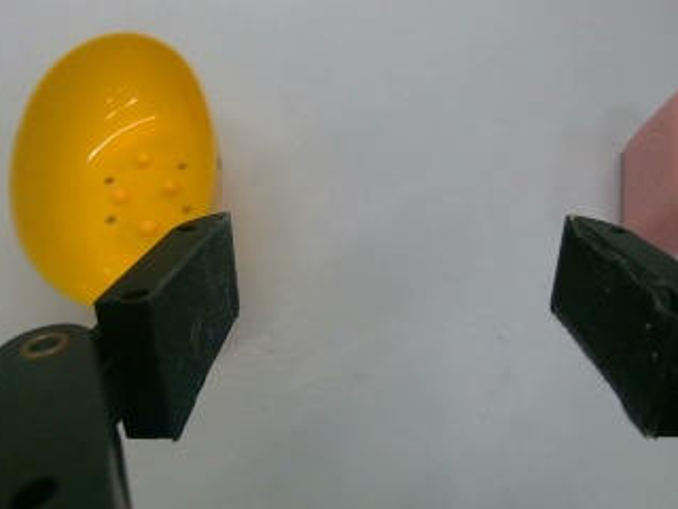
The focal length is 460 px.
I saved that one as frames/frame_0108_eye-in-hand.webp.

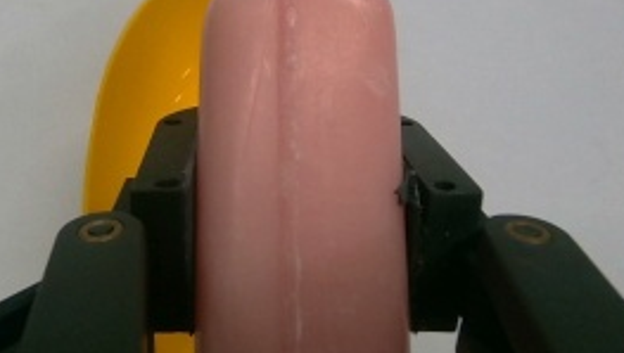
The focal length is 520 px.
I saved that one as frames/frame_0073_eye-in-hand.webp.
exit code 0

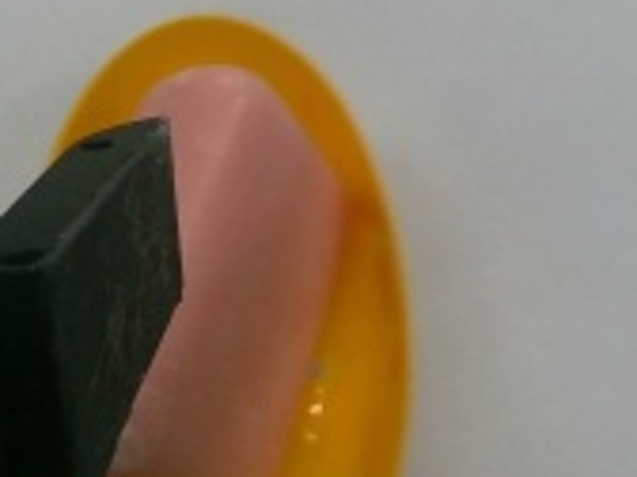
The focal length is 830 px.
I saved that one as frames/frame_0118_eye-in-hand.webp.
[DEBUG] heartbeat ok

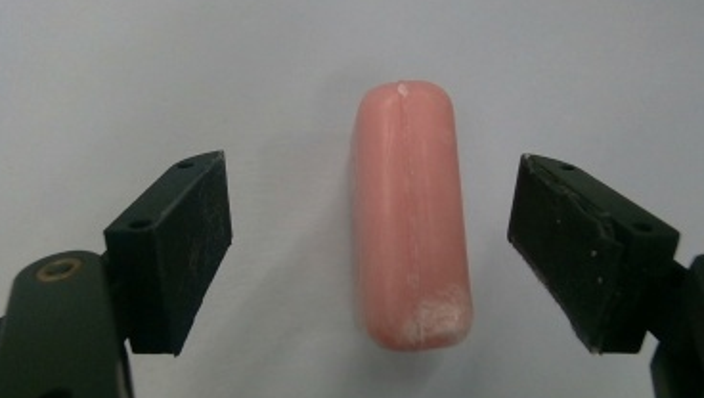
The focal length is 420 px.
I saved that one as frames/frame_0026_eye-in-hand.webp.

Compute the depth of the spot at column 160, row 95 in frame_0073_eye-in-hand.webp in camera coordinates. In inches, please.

5.6

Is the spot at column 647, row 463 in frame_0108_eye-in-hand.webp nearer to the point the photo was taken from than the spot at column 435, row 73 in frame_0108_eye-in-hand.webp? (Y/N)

Y

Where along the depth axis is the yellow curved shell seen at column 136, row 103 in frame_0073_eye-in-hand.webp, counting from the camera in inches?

5.3

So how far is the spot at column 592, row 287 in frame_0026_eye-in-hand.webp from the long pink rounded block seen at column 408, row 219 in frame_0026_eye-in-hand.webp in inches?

1.9

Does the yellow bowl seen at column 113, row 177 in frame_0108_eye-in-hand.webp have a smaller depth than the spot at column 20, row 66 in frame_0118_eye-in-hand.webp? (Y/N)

Y

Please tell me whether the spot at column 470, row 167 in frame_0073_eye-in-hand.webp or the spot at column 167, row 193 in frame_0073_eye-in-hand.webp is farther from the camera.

spot at column 470, row 167 in frame_0073_eye-in-hand.webp

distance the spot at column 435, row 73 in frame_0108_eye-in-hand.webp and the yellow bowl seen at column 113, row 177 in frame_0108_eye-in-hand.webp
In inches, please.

7.6

